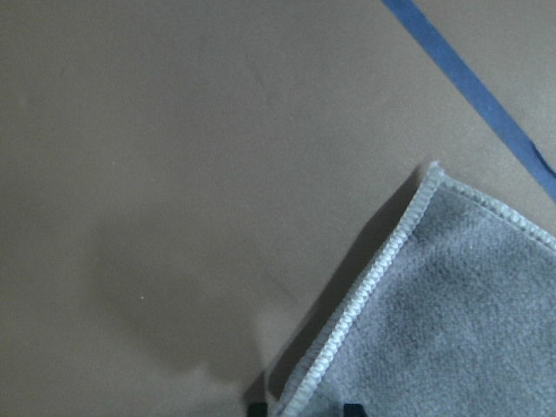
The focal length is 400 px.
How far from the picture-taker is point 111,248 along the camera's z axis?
15.8 centimetres

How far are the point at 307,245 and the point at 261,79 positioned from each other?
70mm

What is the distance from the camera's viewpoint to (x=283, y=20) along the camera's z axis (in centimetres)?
16.5

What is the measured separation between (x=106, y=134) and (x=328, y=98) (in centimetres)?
9.0

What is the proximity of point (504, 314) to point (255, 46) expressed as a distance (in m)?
0.150

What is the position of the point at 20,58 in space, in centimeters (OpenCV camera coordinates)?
(-9.9, -5.9, 15.5)

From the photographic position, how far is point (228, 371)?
16.1 cm

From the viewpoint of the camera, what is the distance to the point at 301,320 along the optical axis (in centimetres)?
16.4

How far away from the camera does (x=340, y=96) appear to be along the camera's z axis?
0.167m

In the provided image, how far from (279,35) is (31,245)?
0.128 metres

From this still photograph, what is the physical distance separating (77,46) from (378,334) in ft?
0.538

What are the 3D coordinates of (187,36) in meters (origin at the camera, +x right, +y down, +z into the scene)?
(-0.036, -0.069, 0.161)

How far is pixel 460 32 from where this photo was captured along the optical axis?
0.565ft

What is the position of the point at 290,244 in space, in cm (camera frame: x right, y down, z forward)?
(0.5, 1.4, 16.4)

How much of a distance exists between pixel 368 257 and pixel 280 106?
72 mm

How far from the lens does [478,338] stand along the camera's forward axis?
0.165 metres

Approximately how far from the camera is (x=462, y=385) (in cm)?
16.4

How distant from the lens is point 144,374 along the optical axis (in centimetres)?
15.8
